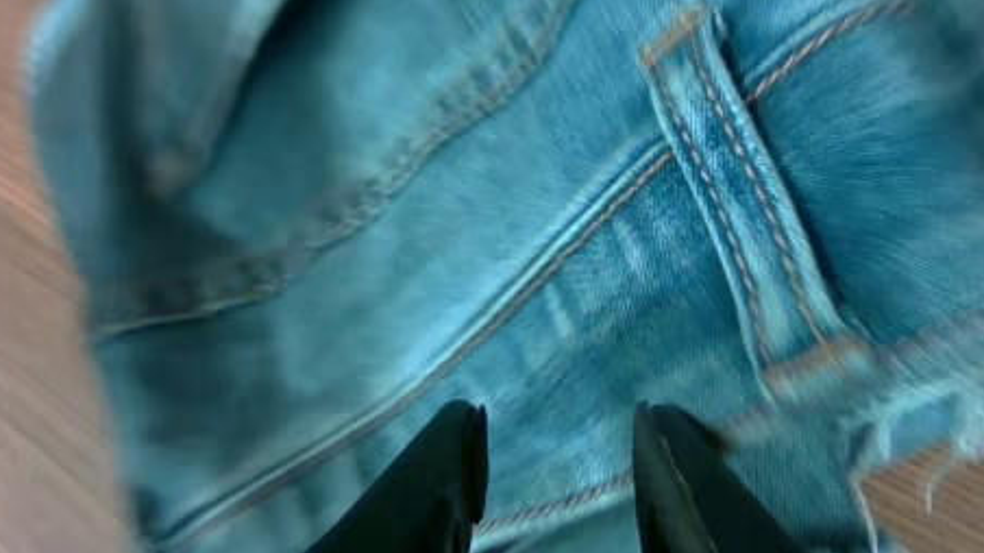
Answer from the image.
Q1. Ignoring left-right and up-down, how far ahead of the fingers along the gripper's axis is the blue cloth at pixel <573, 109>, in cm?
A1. About 8.9 centimetres, forward only.

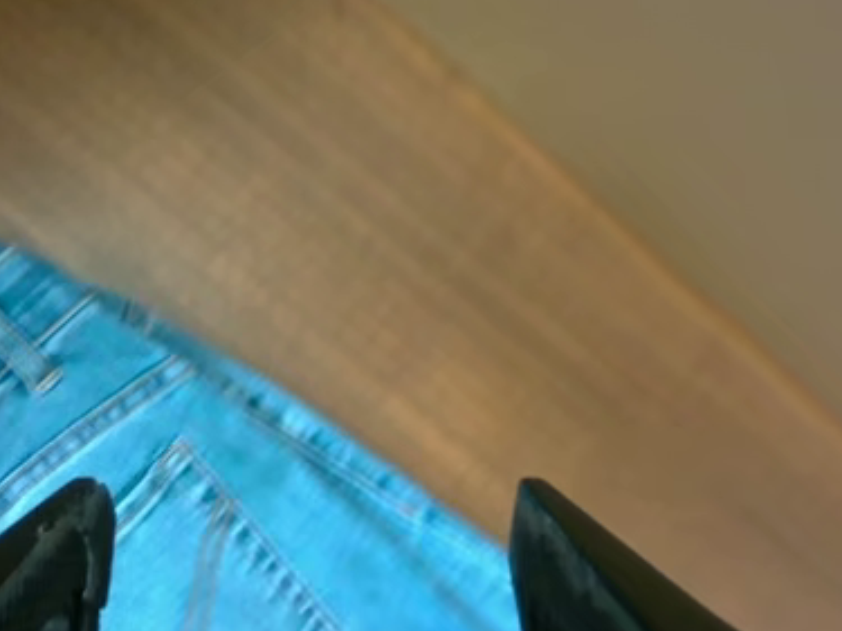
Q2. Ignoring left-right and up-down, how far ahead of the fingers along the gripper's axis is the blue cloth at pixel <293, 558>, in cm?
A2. About 17.2 centimetres, forward only.

